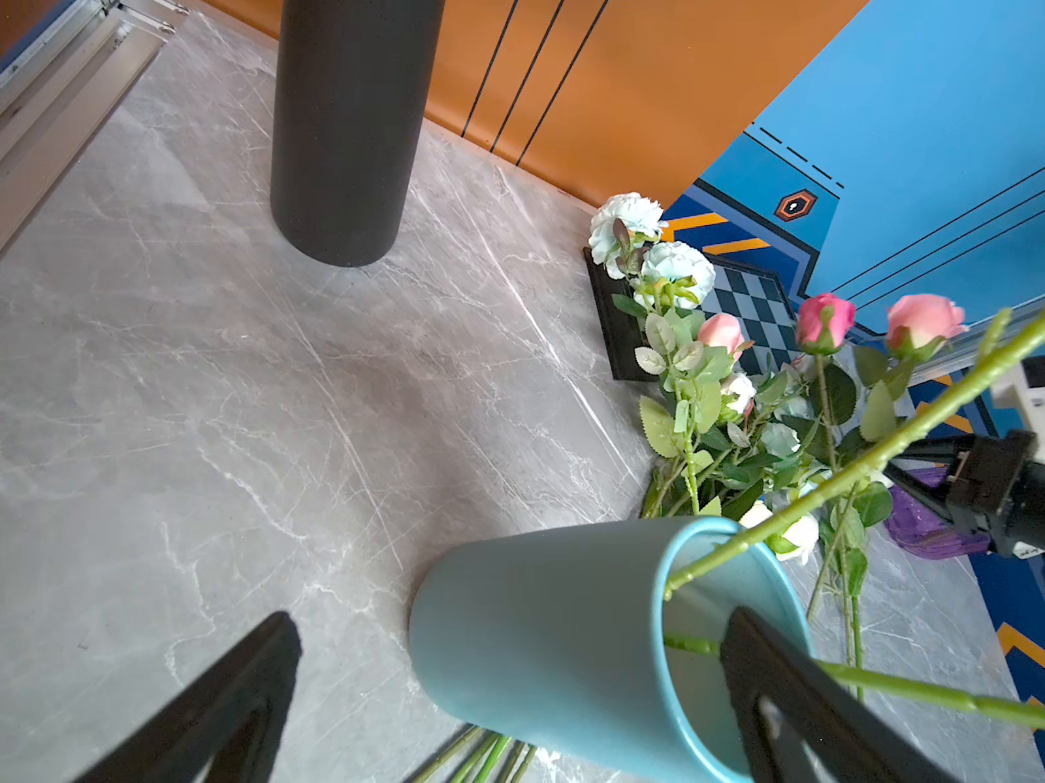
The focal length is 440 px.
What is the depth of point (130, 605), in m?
0.234
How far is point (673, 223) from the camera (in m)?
0.604
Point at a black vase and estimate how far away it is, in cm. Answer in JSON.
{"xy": [355, 47], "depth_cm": 22.9}
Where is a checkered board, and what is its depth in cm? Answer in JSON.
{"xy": [747, 295], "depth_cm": 56.7}
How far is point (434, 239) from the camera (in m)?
0.418
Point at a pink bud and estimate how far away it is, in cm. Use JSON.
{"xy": [721, 330], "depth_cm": 43.1}
